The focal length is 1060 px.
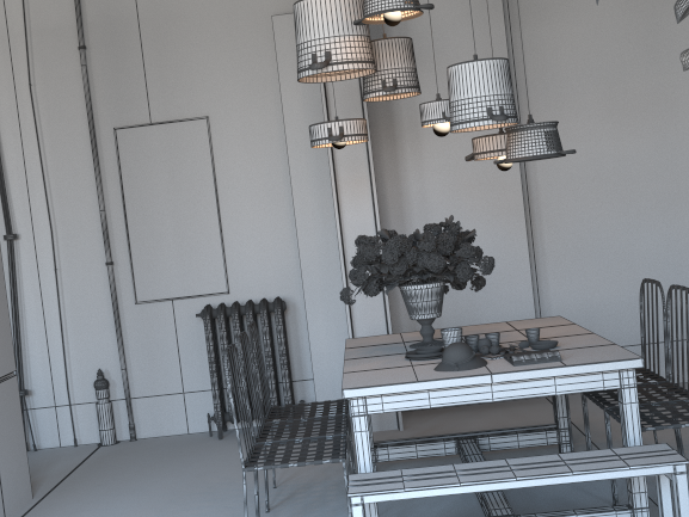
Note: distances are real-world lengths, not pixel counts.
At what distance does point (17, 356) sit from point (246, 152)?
2.32 m

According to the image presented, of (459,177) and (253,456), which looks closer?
(253,456)

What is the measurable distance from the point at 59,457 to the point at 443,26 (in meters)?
4.16

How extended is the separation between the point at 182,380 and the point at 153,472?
126 cm

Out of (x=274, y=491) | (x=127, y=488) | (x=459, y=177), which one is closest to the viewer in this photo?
(x=274, y=491)

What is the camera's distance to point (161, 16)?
309 inches

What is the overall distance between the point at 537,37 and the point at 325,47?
2.98m

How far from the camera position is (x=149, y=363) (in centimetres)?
795

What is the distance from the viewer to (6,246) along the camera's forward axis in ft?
26.0

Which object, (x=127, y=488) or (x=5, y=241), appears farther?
(x=5, y=241)

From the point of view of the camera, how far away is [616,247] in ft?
25.8

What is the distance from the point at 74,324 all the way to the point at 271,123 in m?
2.13

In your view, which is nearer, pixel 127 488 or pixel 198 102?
pixel 127 488

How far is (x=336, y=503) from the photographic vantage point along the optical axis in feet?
18.4

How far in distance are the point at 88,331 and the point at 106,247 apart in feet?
2.16

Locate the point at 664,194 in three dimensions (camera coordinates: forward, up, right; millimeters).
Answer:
(7851, 469, 2329)

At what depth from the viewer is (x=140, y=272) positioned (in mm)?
7913

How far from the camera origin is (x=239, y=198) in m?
7.89

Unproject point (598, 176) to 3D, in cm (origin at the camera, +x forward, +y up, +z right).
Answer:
(786, 60, 186)

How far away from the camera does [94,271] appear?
7.93 metres

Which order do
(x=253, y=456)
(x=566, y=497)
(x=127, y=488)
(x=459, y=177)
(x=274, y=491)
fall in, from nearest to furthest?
(x=253, y=456), (x=566, y=497), (x=274, y=491), (x=127, y=488), (x=459, y=177)

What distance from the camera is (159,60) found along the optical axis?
25.8ft

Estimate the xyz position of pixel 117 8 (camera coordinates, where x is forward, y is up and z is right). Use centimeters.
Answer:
(784, 186, -169)
